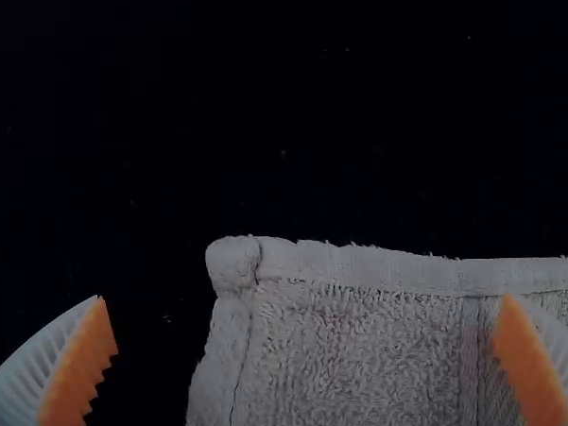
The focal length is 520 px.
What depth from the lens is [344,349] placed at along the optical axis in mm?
109

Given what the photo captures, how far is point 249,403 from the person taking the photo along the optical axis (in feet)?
0.340

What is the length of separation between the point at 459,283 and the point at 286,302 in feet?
0.131

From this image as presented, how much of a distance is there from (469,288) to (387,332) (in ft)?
0.073

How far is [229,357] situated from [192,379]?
10mm

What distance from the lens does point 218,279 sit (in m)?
0.115

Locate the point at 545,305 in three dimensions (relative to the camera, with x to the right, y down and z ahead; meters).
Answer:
(0.062, 0.022, 0.109)

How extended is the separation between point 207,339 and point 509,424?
0.072m

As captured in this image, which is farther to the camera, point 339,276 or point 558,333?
point 339,276

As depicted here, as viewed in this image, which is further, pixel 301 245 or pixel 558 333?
pixel 301 245

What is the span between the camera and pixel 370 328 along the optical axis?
11.1 centimetres

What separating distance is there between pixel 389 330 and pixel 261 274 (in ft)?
0.102

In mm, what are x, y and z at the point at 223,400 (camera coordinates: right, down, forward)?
(-13, 40, 105)

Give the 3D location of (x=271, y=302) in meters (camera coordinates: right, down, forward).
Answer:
(-0.003, 0.019, 0.112)

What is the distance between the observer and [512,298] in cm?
10.3

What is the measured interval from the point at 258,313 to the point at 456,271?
0.152 feet

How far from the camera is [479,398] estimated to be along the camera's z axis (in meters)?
0.102

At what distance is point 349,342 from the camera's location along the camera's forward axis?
0.109 meters

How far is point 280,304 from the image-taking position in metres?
0.112

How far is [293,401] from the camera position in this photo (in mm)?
104
